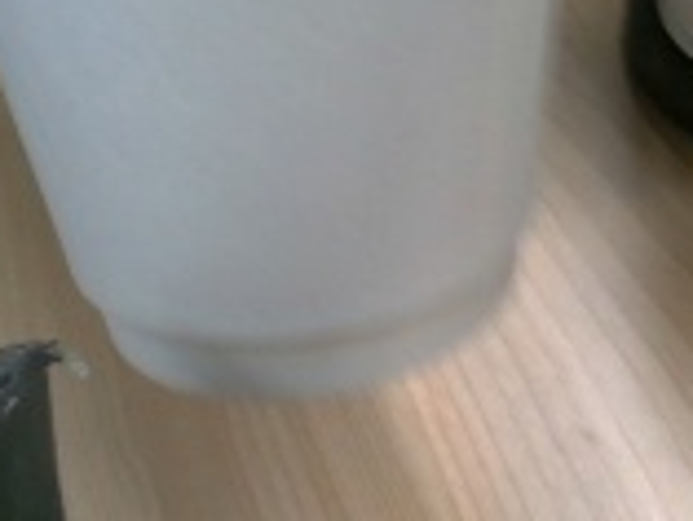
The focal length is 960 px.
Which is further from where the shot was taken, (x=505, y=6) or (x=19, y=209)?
(x=19, y=209)

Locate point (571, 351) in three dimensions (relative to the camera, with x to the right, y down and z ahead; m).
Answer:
(0.050, 0.020, 0.213)

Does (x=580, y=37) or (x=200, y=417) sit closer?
(x=200, y=417)

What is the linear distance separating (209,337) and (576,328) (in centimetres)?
12.4

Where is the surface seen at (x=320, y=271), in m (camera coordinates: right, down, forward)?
(-0.003, 0.001, 0.106)

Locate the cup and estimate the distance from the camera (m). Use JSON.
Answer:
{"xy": [271, 81], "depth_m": 0.094}

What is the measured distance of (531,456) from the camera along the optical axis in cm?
20.0

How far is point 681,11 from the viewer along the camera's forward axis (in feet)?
0.781

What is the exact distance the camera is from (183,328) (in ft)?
0.371

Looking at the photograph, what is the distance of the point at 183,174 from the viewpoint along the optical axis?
3.95 inches

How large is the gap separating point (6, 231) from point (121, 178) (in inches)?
6.96

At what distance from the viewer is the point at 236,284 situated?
0.352ft

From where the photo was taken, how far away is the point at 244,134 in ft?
0.318

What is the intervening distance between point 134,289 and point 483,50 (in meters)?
0.048

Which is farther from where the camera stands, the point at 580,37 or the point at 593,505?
the point at 580,37

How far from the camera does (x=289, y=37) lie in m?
0.091

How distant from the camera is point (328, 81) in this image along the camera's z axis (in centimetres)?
9.4

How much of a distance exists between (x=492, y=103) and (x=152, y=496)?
0.459 feet
